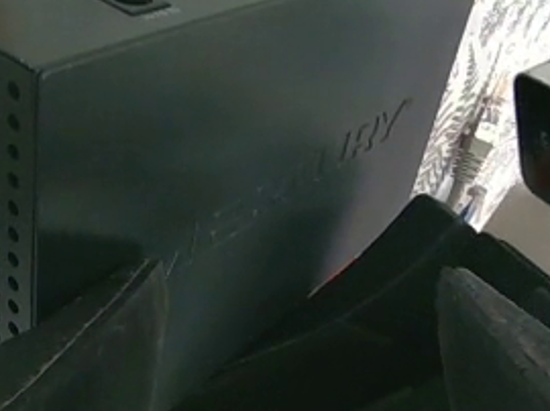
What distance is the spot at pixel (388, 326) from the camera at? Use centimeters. 21.8 cm.
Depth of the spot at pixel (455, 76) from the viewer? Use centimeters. 33.3 cm.
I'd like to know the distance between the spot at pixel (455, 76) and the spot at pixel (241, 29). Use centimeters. 20.9 cm.
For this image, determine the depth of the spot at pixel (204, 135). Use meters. 0.149 m.
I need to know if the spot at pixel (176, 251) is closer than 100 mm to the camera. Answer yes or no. No.
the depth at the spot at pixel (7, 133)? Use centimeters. 11.7 cm.
